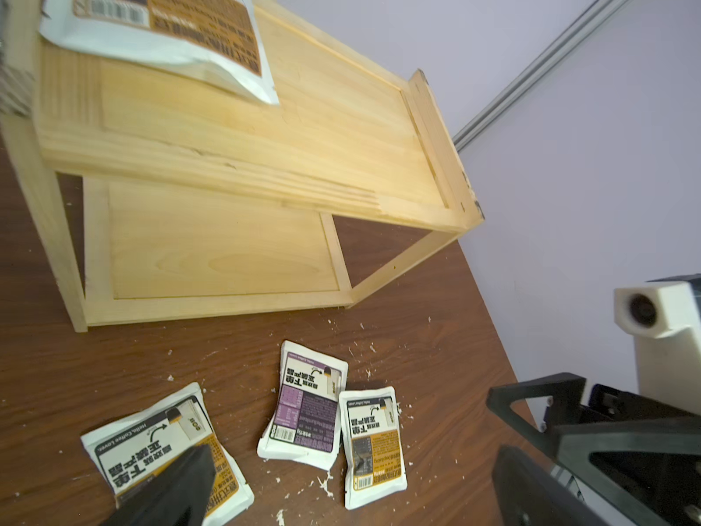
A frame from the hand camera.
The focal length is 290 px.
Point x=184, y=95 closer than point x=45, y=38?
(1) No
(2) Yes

1

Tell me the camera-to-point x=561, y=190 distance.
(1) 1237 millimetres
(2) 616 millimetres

2

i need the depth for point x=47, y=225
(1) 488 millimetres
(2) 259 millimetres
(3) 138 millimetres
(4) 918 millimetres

3

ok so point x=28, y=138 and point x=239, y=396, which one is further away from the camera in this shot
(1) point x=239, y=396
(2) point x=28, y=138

1

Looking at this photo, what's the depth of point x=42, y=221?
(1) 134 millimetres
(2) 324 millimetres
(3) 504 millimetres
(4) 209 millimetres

1

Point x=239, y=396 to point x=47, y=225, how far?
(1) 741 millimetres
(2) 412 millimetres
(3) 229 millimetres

3

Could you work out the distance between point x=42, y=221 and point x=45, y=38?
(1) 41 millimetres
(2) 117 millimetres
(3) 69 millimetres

3

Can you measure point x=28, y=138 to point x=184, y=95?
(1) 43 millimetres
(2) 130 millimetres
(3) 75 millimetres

3

